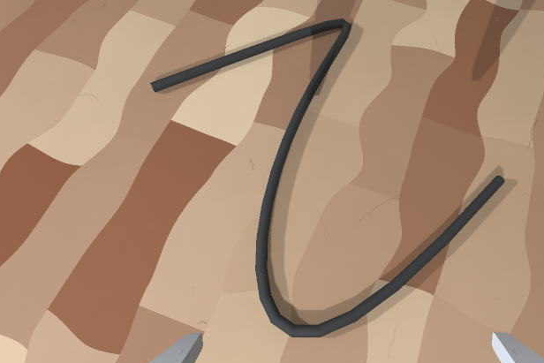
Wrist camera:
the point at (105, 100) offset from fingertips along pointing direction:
6.3 inches.
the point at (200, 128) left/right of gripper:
Left.
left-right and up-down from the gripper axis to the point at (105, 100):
Left by 5.8 inches / up by 2.6 inches.
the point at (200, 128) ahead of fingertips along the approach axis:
6.0 inches.
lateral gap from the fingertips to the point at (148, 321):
Left by 3.8 inches.
